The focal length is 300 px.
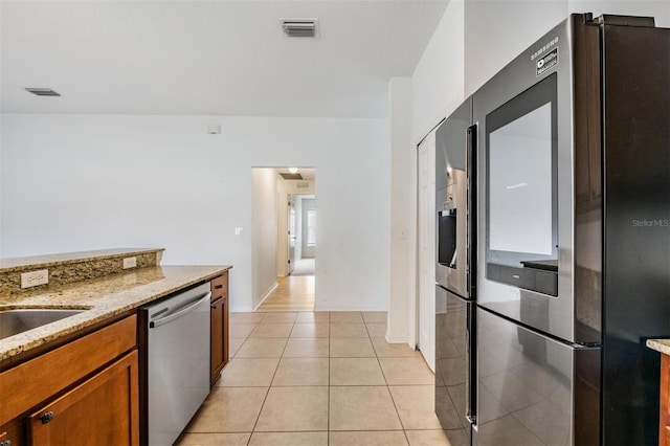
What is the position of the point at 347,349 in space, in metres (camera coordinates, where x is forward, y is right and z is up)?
(3.04, 0.12, -1.26)

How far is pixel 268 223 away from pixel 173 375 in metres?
4.06

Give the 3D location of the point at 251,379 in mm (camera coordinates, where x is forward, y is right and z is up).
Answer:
(2438, -667, -1254)

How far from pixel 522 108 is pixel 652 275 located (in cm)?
61

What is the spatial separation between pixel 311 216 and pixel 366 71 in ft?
30.1

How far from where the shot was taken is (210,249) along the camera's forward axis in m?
4.39

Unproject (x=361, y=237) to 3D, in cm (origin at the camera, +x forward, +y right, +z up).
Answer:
(448, 39, -21)

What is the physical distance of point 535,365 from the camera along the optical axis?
97cm

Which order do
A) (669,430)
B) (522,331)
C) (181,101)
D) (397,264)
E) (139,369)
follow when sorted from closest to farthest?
1. (669,430)
2. (522,331)
3. (139,369)
4. (397,264)
5. (181,101)

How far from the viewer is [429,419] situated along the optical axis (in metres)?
1.92

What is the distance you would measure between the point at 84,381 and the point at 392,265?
2621 mm

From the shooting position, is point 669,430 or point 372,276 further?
point 372,276

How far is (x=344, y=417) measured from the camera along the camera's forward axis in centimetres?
195

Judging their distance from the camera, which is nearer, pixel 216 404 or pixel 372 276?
pixel 216 404

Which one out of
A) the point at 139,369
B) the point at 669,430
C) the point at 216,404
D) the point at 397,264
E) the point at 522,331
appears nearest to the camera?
the point at 669,430

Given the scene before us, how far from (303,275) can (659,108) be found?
7.05m

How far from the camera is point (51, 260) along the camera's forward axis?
170cm

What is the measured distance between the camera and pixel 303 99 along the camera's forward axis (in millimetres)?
3787

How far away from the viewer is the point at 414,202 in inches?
121

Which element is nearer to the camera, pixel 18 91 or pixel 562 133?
pixel 562 133

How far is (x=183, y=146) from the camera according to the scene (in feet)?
14.4

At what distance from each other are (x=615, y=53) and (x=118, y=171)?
5.25m

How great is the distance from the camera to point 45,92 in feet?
11.8
